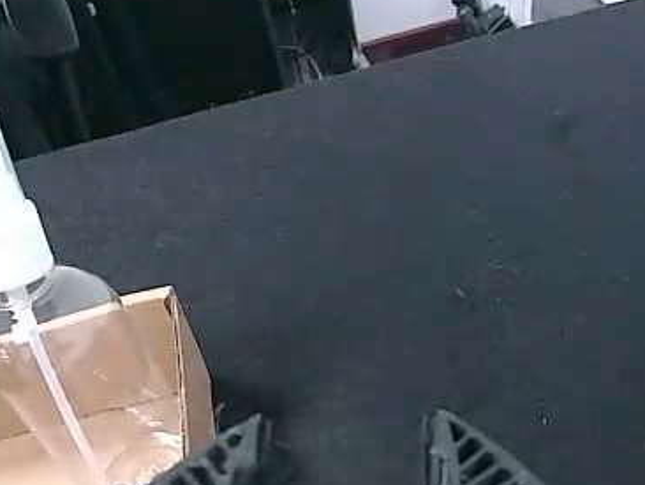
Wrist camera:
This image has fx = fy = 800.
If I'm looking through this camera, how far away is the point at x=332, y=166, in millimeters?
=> Approximately 367 mm.
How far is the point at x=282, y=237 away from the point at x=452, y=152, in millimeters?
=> Around 84 mm, point to point.
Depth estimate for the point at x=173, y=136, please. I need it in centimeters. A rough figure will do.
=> I'd say 41 cm.
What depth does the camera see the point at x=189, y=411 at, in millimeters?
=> It's about 243 mm away.
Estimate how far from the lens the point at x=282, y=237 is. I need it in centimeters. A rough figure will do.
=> I'd estimate 34 cm.
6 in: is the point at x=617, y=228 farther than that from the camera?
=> yes
